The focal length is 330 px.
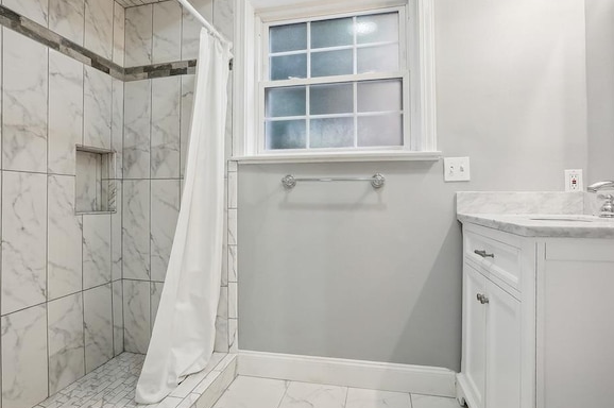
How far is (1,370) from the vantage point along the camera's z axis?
4.18 feet

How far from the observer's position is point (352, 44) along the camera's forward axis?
190cm

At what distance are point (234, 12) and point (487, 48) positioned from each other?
1344 millimetres

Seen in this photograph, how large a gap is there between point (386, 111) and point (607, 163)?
99 centimetres

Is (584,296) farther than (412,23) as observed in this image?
No

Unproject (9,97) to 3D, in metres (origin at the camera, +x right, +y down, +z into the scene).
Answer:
(-1.24, -0.45, 1.33)

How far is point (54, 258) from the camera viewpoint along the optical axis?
5.00 feet

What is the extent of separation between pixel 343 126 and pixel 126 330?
1.77 m

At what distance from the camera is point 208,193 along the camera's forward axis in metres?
1.64

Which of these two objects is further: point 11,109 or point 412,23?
point 412,23

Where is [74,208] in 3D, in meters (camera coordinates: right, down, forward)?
(-1.21, 0.02, 1.66)

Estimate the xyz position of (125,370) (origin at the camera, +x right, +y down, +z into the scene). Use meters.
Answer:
(-0.98, 0.90, 1.73)

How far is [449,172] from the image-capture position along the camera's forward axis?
164 cm

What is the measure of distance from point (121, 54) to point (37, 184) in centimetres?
97

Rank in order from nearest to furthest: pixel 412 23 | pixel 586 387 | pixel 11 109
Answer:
pixel 586 387, pixel 11 109, pixel 412 23

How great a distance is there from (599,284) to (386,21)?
5.29 ft

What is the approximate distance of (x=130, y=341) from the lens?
194 cm

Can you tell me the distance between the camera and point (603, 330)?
0.90 metres

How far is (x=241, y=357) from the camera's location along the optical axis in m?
1.83

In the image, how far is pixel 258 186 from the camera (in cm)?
183

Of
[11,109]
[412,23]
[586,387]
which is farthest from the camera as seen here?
[412,23]

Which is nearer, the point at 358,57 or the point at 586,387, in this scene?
the point at 586,387

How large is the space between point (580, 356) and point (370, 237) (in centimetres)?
94
